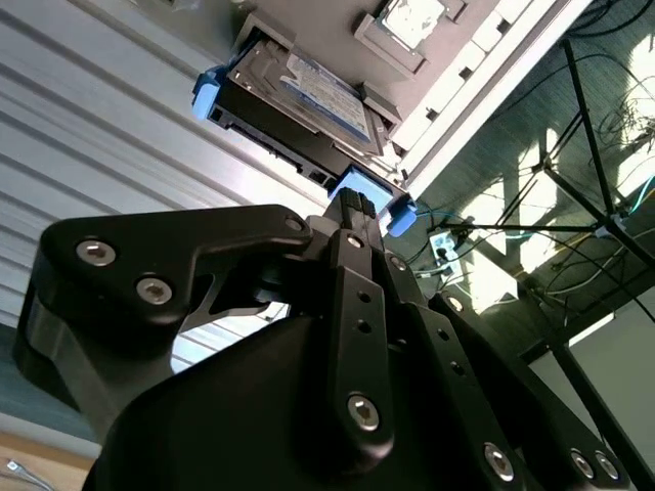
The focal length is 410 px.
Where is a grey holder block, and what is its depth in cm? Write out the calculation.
Position in the image: (407, 61)
Edges: (358, 23), (419, 71)
Span in pixels = √((419 - 358)² + (71 - 23)²) = 78 px
Real span ≈ 5.7 cm
Depth = focal length · real span / span in pixels = 410 · 5.7 / 78 = 30.0 cm
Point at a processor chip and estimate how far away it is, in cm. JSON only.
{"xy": [410, 19], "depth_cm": 27.9}
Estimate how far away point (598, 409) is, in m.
1.002
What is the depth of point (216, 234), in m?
0.095
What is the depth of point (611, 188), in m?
1.297
